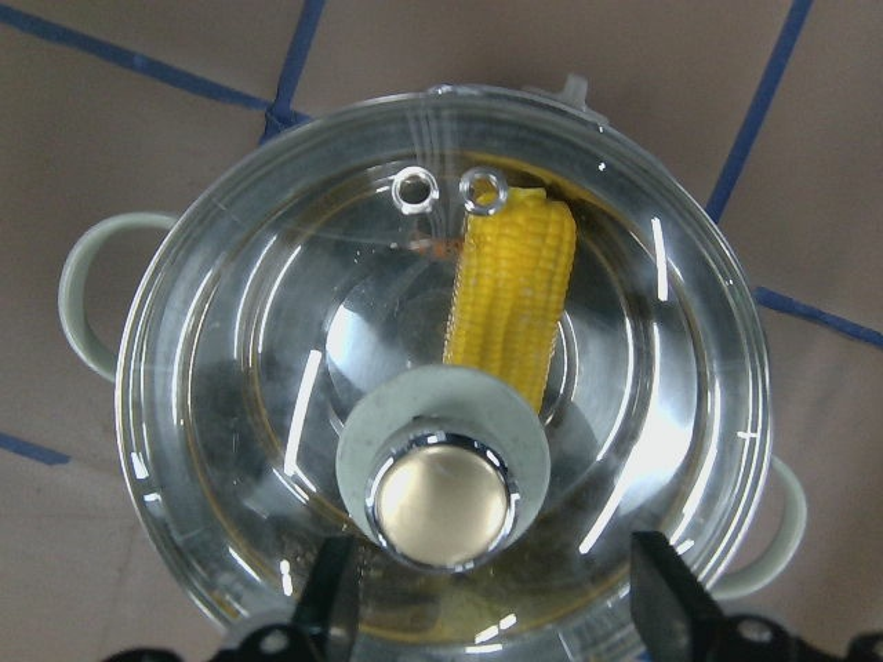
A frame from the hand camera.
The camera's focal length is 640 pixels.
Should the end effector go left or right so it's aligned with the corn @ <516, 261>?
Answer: right
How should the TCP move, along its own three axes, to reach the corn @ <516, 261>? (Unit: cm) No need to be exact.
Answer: 2 cm to the right, then 7 cm up, then 11 cm forward
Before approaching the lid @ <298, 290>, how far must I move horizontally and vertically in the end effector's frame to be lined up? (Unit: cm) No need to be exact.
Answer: 8 cm to the left, then 6 cm up
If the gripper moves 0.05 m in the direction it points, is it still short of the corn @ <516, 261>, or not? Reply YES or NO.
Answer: YES
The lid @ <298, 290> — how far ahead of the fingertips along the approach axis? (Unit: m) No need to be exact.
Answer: approx. 0.16 m
